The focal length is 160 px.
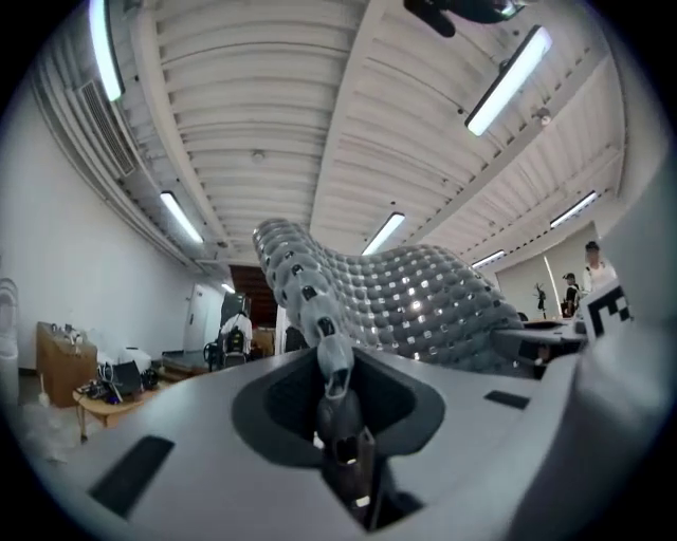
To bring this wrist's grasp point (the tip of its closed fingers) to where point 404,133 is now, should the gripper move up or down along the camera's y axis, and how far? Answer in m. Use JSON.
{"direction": "up", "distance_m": 1.388}

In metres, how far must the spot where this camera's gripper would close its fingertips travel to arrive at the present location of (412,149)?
1.98

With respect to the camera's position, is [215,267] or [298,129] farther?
[215,267]

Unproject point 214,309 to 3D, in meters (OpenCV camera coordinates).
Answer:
(-4.203, 1.344, 4.617)

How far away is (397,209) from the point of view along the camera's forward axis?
2.24m

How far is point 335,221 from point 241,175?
149.4 centimetres

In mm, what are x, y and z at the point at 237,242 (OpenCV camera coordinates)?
(-2049, -572, 2968)

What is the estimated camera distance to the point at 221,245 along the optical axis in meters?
2.37

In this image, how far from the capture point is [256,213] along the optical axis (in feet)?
7.36

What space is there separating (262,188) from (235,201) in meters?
0.52

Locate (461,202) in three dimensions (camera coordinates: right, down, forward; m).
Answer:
(1.736, -0.944, 1.784)

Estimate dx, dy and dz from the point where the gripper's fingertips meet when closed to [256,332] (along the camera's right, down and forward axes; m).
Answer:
(-1.650, 1.228, 2.842)

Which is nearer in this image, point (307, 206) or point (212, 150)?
point (212, 150)

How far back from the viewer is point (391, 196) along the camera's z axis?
1985 millimetres

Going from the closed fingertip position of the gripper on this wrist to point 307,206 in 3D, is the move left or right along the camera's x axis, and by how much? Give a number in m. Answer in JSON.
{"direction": "left", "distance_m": 0.429}

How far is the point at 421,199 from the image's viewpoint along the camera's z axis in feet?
6.58

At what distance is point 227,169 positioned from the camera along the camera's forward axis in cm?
147.7

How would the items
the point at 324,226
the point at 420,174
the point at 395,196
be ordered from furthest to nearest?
the point at 324,226 > the point at 395,196 > the point at 420,174

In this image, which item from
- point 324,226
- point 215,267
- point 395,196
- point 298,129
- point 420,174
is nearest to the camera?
point 298,129

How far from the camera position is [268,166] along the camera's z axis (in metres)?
1.53

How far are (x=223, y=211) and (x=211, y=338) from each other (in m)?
4.60

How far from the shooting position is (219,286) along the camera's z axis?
484.5cm

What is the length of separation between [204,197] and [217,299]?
171.35 inches

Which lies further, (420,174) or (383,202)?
(383,202)

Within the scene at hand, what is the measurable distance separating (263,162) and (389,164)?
4.584 feet

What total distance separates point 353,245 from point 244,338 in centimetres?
256.3

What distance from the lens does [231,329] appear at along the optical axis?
2.04 meters
